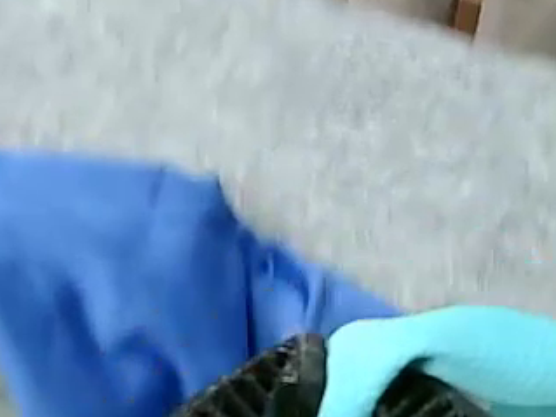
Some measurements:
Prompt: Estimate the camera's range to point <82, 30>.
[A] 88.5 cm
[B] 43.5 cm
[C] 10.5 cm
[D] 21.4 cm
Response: B

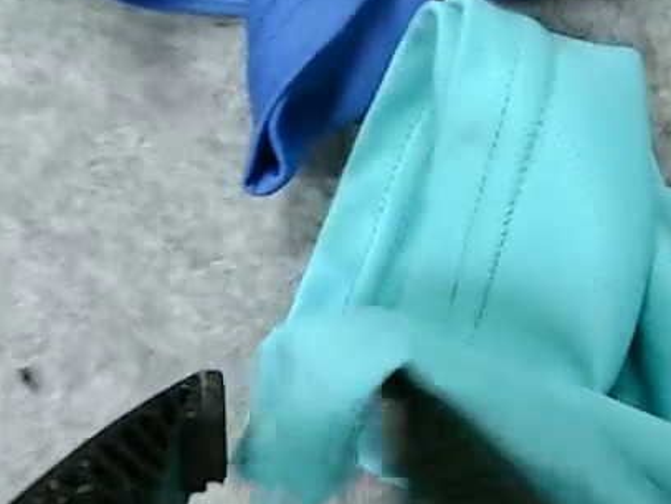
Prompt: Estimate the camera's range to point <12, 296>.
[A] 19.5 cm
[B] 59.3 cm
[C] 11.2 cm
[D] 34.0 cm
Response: A

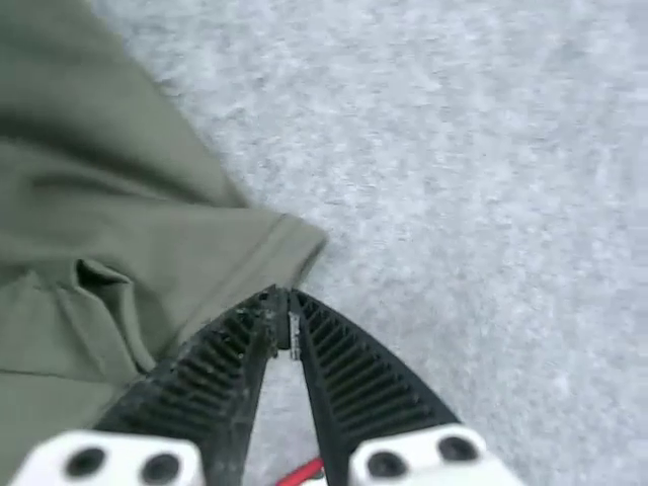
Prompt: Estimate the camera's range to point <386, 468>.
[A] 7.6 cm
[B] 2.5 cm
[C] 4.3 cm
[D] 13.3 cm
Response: A

